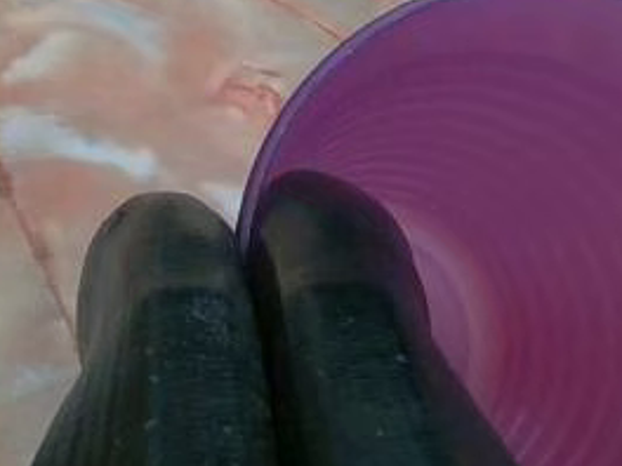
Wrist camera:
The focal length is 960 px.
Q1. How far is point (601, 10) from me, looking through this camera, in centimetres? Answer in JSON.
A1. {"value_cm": 12.2}

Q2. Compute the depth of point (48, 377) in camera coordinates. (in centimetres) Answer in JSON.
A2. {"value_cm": 17.9}

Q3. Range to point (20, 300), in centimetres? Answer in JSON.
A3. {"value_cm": 18.6}

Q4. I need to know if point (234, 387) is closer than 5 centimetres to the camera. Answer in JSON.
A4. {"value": false}

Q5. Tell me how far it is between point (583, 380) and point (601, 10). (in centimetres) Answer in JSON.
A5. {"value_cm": 6.2}

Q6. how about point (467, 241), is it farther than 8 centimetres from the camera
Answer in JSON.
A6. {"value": true}

